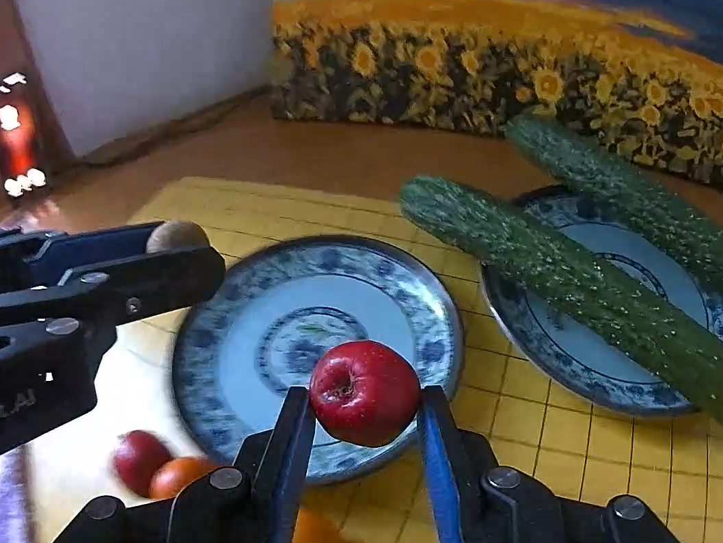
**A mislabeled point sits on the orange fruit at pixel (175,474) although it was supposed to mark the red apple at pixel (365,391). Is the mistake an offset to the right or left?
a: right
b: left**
b

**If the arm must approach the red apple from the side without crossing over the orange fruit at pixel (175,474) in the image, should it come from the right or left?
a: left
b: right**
b

